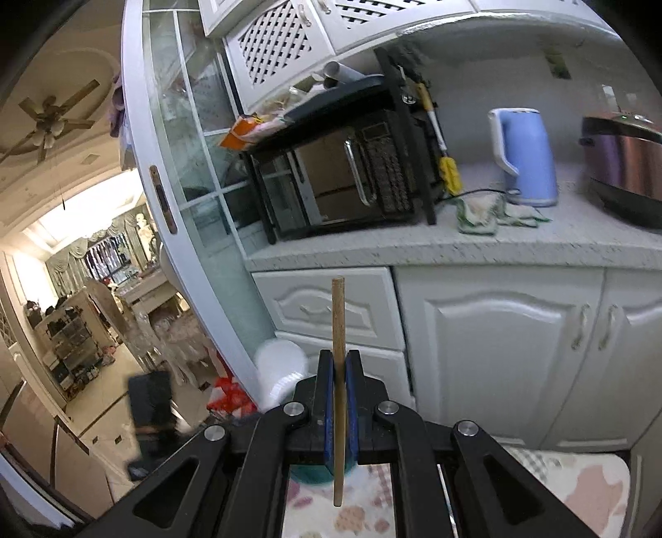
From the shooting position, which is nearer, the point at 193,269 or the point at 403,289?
the point at 403,289

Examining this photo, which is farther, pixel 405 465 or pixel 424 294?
pixel 424 294

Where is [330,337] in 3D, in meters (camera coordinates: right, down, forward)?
(-0.010, 0.126, 0.714)

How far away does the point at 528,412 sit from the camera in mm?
470

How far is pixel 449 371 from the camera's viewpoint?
0.561 meters

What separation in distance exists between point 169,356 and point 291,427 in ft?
5.376

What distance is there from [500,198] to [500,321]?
244mm

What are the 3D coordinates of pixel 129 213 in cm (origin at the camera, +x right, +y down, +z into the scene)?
(-503.8, -196.7, 454.8)

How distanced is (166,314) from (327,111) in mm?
1716

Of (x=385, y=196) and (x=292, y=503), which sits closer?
(x=292, y=503)

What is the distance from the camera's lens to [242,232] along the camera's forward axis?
79.5cm

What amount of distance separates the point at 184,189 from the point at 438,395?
0.950 metres

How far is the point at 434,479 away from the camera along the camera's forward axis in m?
0.046

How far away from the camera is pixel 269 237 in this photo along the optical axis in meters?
0.809

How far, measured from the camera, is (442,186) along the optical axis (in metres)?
0.597

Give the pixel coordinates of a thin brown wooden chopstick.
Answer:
(339, 314)

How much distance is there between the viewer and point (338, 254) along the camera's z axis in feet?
1.791

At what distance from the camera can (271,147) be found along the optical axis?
62.5 cm
